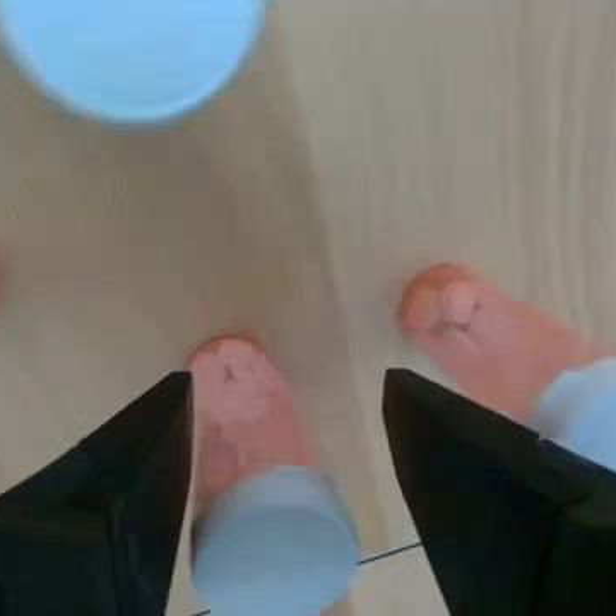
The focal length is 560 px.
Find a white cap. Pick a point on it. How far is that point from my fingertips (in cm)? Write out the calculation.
Where the fingertips would meet: at (288, 402), depth ≈ 10.9 cm
White cap: at (129, 59), depth ≈ 5.4 cm
Forward = object depth − fingertip depth = 5.4 − 10.9 = -5.5 cm
Right of the fingertips ≈ -2.1 cm
Down from the fingertips ≈ -4.3 cm
Total distance = √(forward² + right² + down²) = √((-5.5)² + (-2.1)² + (-4.3)²) = 7.3 cm
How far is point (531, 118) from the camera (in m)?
0.126
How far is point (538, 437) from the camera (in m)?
0.076
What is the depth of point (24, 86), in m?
0.108
